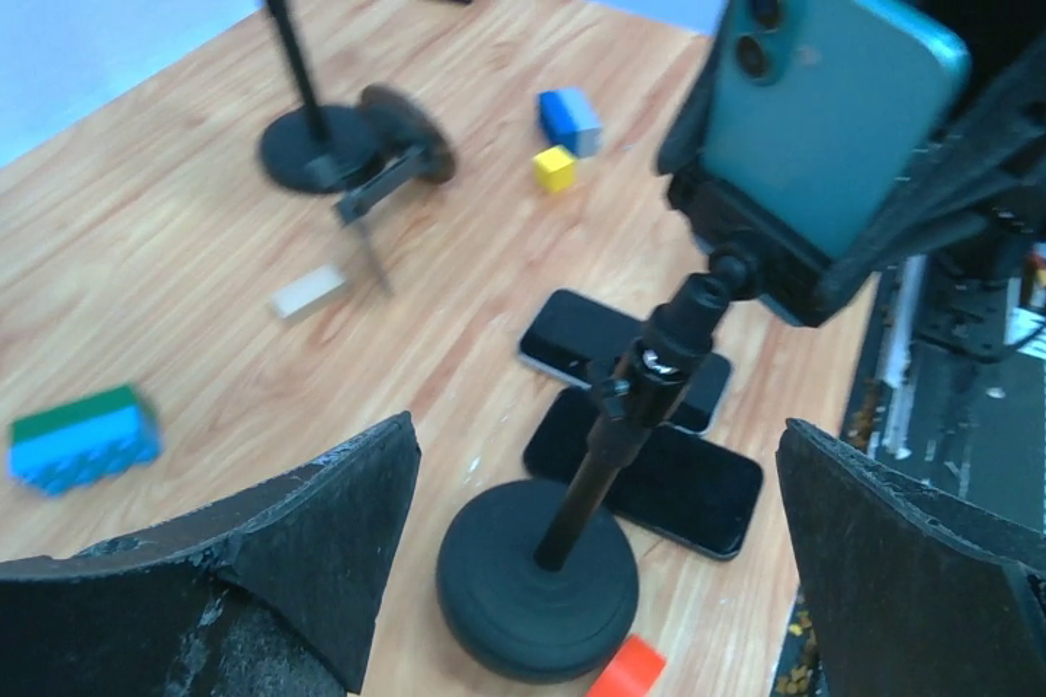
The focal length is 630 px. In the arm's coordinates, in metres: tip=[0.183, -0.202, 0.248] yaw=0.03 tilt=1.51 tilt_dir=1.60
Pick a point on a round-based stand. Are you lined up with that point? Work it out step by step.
Round-based stand: at (538, 620)
Spot straight below the gripper: (581, 625)
Gap right in the picture ≈ -0.022 m
Gap up in the picture ≈ 0.001 m
Picture right, in the arm's axes = (cos(yaw), sin(yaw)) = (cos(0.03), sin(0.03)) = (1.000, 0.030)
Picture up, in the arm's axes = (-sin(yaw), cos(yaw)) = (-0.030, 1.000)
Move = gap right × picture right + gap up × picture up = -0.022 × (1.000, 0.030) + 0.001 × (-0.030, 1.000) = (-0.022, 0.000) m
Target = tip + move = (0.183, -0.202) + (-0.022, 0.000) = (0.161, -0.202) m
Length of the move = √((-0.022)² + 0.000²) = 0.022 m
Lined up (within 0.02 m)? 0.022 ≥ 0.02, so no
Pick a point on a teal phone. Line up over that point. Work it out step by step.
Teal phone: at (841, 71)
Spot straight below the gripper: (581, 625)
Gap right in the picture ≈ 0.066 m
Gap up in the picture ≈ 0.091 m
Picture right, in the arm's axes = (cos(yaw), sin(yaw)) = (cos(0.03), sin(0.03)) = (1.000, 0.030)
Picture up, in the arm's axes = (-sin(yaw), cos(yaw)) = (-0.030, 1.000)
Move = gap right × picture right + gap up × picture up = 0.066 × (1.000, 0.030) + 0.091 × (-0.030, 1.000) = (0.063, 0.093) m
Target = tip + move = (0.183, -0.202) + (0.063, 0.093) = (0.246, -0.109) m
Length of the move = √(0.063² + 0.093²) = 0.112 m
Lined up to begin with (within 0.02 m)? 0.112 ≥ 0.02, so no
